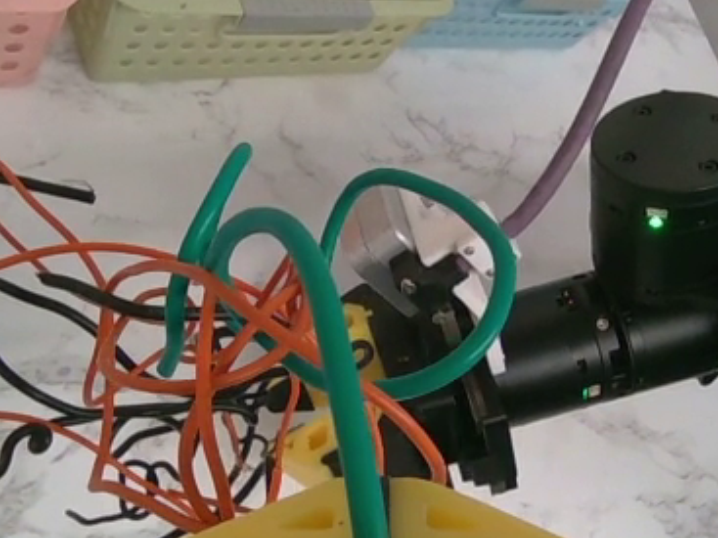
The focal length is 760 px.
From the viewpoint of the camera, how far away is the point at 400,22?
0.459 metres

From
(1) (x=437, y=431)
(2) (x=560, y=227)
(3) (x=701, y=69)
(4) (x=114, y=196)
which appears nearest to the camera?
(1) (x=437, y=431)

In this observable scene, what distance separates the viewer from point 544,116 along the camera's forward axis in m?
0.591

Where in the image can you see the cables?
[329, 345]

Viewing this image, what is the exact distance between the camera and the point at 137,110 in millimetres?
424

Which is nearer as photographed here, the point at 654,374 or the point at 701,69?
the point at 654,374

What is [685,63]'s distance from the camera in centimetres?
72.7

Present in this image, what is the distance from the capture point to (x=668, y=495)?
0.502 metres

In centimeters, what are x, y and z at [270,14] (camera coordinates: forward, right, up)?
(38.5, -4.4, 12.7)

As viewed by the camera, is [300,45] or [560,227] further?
[560,227]

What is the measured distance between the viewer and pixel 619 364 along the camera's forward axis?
1.000 ft

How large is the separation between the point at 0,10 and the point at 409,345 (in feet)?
0.720

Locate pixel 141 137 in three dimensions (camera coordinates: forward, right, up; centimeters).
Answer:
(41.8, -11.8, 7.1)

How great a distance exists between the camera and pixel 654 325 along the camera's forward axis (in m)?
0.296

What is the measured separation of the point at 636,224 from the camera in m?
0.263

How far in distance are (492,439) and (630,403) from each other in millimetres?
274

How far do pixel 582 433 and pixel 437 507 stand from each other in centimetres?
43.6

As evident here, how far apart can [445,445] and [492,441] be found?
0.90 inches
